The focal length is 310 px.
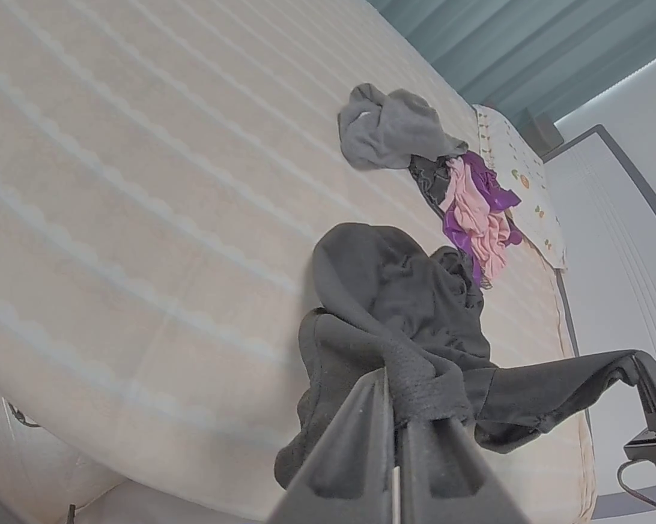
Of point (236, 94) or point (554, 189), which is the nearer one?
point (236, 94)

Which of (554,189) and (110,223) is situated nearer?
(110,223)

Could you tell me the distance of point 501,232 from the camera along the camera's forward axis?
58.4 centimetres

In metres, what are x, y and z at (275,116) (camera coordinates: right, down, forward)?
(-0.083, -0.208, 0.426)

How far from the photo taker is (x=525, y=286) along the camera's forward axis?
72.2 centimetres

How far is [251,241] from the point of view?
33.9cm

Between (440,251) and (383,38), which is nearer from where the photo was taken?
(440,251)

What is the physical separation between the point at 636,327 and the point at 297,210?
0.918m

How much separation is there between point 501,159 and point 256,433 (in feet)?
3.203

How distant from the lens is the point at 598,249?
0.788 m

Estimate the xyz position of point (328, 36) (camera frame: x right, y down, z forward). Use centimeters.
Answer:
(-2.1, -53.2, 62.9)

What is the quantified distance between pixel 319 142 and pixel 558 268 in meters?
0.924

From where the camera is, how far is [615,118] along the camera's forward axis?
3.080 feet

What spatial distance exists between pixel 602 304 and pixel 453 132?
719mm

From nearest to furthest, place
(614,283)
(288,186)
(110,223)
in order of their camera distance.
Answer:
(110,223), (288,186), (614,283)

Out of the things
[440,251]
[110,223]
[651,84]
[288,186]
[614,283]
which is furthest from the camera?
[651,84]

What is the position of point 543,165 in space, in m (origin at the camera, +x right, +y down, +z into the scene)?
(1.018, -0.447, 1.195)

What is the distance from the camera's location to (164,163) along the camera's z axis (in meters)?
0.306

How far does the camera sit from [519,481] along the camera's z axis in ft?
1.344

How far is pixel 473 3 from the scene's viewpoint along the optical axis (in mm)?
1044

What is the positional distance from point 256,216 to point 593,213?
1159mm

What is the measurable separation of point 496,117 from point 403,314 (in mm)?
1109

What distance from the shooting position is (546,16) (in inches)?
37.24
